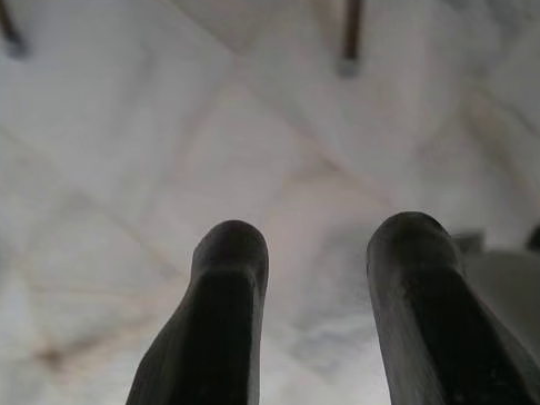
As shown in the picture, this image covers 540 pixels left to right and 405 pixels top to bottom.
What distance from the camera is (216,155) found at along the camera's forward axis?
1.977ft

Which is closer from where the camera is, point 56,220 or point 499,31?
point 499,31

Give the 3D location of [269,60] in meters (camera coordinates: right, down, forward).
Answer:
(0.000, -0.181, 0.592)

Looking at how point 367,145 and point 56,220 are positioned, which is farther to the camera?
point 56,220

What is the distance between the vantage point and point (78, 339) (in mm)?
633

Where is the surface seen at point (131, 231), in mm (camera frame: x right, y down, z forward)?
(-186, 40, 620)

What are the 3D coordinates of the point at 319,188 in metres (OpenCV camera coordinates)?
(0.063, -0.017, 0.582)

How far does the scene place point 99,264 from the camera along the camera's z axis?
62.6 cm

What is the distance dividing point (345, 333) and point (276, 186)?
0.691ft

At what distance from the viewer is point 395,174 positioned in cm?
56.9

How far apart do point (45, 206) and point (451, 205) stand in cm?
54.2

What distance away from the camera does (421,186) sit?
566 millimetres

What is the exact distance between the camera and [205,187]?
0.605 metres

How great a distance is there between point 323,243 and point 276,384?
20.0cm

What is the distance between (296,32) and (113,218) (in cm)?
34.2

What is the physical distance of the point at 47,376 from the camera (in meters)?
0.640

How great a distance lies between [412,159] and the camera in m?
0.567

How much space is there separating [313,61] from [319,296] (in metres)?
0.300

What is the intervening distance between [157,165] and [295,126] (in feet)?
0.624

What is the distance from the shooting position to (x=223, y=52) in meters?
0.602

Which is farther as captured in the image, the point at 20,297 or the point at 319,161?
the point at 20,297
